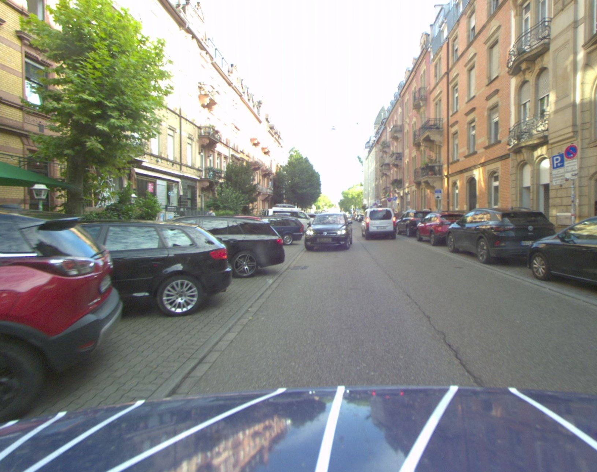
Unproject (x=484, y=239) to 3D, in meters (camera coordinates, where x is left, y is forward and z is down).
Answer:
(-5.12, 8.50, 0.10)

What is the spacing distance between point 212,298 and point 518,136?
1474cm

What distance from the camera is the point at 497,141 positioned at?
16.4 m

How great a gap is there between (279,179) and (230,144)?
23913 mm

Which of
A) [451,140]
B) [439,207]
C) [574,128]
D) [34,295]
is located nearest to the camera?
[34,295]

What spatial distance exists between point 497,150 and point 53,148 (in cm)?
1819

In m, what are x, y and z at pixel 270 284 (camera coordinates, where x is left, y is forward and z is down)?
(0.60, 8.44, 1.17)

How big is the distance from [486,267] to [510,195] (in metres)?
7.97

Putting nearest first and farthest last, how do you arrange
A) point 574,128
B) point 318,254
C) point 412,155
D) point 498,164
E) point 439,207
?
point 574,128 < point 318,254 < point 498,164 < point 439,207 < point 412,155

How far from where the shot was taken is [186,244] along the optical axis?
5.43m

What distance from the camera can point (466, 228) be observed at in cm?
1000

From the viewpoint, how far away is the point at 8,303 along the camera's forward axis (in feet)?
8.86

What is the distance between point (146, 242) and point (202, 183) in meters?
25.5

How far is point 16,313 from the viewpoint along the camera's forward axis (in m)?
2.71

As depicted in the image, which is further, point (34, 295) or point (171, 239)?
point (171, 239)

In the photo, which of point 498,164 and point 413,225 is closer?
point 498,164

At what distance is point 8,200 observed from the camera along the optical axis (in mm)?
13523

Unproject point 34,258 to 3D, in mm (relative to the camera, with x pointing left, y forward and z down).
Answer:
(1984, 2865, 158)

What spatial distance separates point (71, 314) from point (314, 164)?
199ft

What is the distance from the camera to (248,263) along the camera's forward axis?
27.8 ft

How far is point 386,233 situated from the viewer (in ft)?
60.4

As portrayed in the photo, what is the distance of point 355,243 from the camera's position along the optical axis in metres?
18.3

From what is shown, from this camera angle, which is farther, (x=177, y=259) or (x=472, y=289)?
(x=472, y=289)
